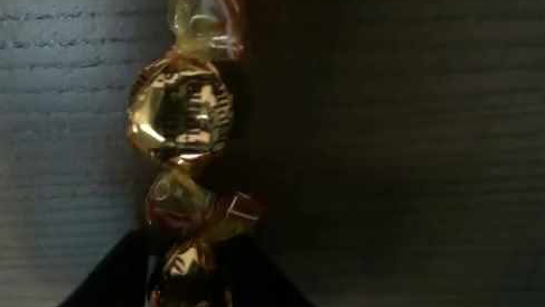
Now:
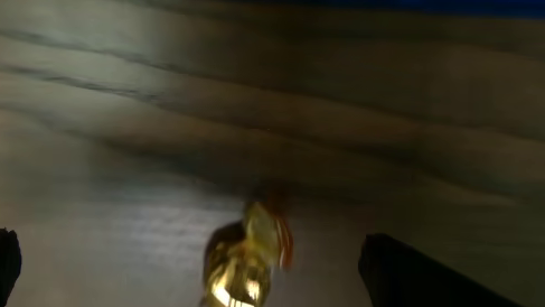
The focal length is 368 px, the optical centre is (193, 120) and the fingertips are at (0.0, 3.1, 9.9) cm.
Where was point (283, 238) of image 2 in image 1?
[228, 7]
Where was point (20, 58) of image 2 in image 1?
out of view
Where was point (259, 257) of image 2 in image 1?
[197, 60]
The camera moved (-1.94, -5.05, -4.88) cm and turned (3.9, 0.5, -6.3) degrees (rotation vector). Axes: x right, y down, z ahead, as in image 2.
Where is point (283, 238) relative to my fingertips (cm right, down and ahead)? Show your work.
In image 1: (228, 7)
Lens distortion: small
With the camera's turn undone = (228, 7) rotated by (-3.9, -0.5, 6.3) degrees = (235, 38)
Shift in y = 38 − 238 = -200 px
Pixels from centre = 38 − 120 = -82 px
Depth = (focal length × move down − pixels from centre × move ahead) ÷ shift = (368 × (-5.05) − (-82) × (-4.88)) ÷ (-200) = (-1858.4 − 400.16) ÷ (-200) = -2258.56 ÷ (-200) = 11.3 cm
Right of the camera = (x − centre x) × depth ÷ focal length = (283 − 193) × 11.3 ÷ 368 = 2.8 cm
Down from the camera = (y − centre y) × depth ÷ focal length = (238 − 120) × 11.3 ÷ 368 = 3.6 cm
From the fingertips = (right, down, depth) − fingertips = (2.8, 3.6, 11.3) − (0.0, 3.1, 9.9) = (2.8, 0.5, 1.4) cm
Between the fingers? maybe
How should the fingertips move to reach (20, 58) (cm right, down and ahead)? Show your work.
In image 1: out of view, so can't triangulate
Depth by eye ≈ 11.9 cm
Right of the camera = (x − centre x) × depth ÷ focal length = (20 − 193) × 11.9 ÷ 368 = -5.6 cm
Down from the camera = (y − centre y) × depth ÷ focal length = (58 − 120) × 11.9 ÷ 368 = -2.0 cm
From the fingertips = (right, down, depth) − fingertips = (-5.6, -2.0, 11.9) − (0.0, 3.1, 9.9) = (-5.6, -5.1, 2.0) cm
Between the fingers? no
